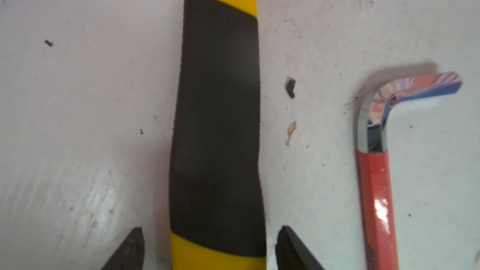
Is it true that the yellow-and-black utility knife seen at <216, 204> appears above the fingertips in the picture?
Yes
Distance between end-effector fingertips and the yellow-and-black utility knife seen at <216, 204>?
About 24mm
